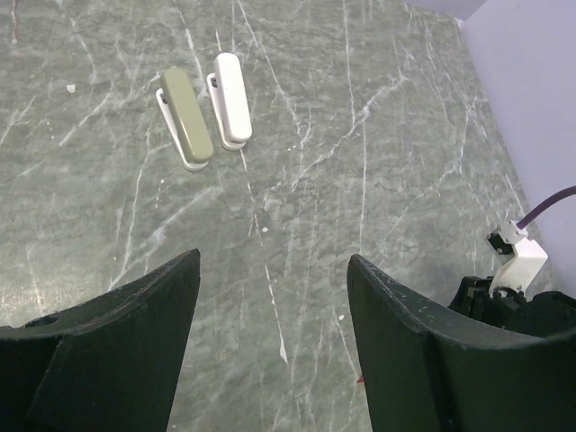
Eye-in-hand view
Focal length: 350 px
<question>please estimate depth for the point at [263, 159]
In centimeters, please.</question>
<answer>44.9 centimeters.</answer>
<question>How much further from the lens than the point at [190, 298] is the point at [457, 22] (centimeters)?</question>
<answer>66.3 centimeters.</answer>
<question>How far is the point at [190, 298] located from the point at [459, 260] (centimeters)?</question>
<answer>52.6 centimeters.</answer>
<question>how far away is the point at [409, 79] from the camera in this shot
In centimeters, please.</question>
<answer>64.7 centimeters.</answer>
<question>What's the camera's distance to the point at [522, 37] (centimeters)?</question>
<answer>71.9 centimeters.</answer>
